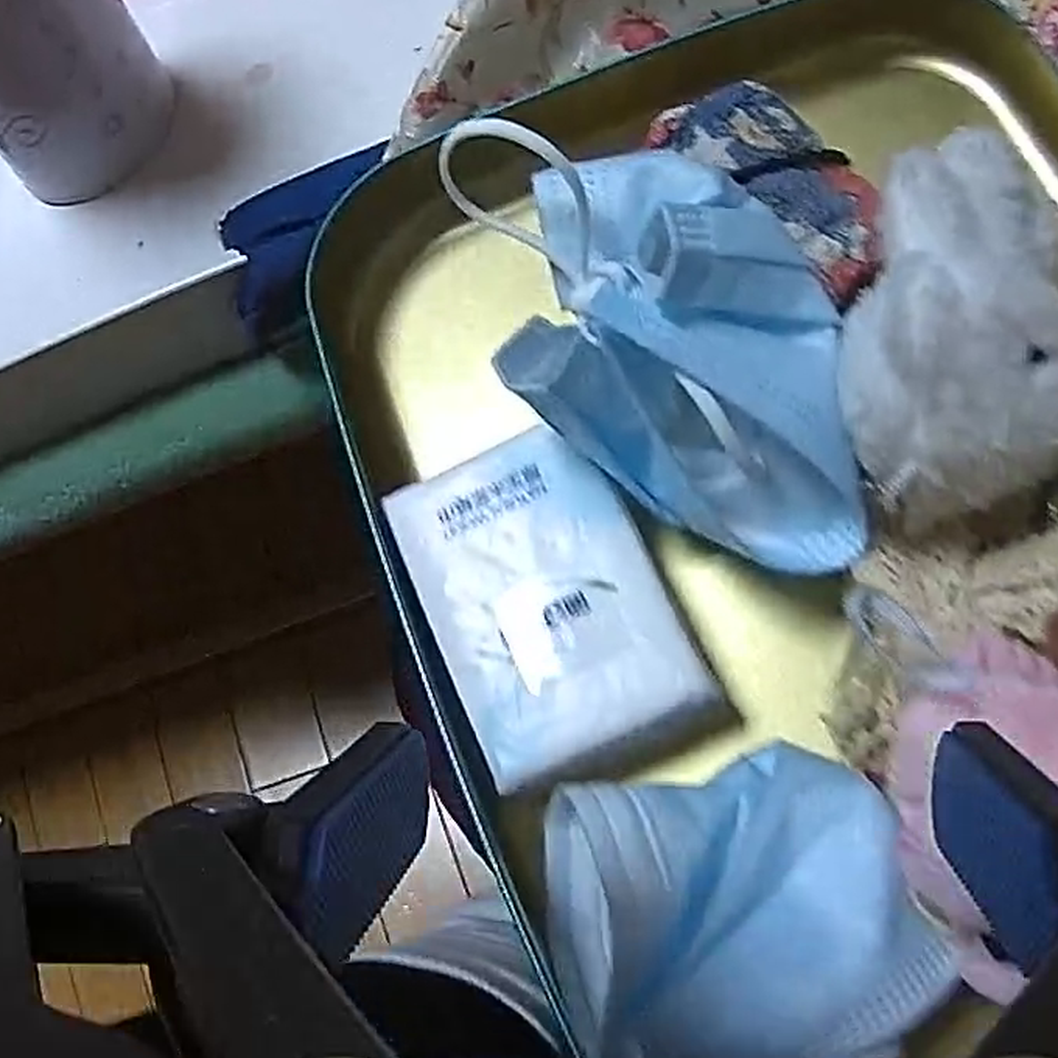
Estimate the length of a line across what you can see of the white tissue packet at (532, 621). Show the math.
Actual span ~ 5.1 cm
Edge pixels: (436, 669), (654, 562)
Span in the image = sqrt((654 - 436)**2 + (669 - 562)**2) = 243 px
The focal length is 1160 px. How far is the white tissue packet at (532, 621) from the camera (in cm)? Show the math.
Depth = focal length * actual span / span in the image = 1160 * 5.1 / 243 = 24.3 cm
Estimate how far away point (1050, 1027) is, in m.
0.066
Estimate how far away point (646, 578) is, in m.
0.243
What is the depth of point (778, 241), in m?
0.225
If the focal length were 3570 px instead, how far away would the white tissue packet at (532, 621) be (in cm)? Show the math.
Depth = focal length * actual span / span in the image = 3570 * 5.1 / 243 = 74.9 cm
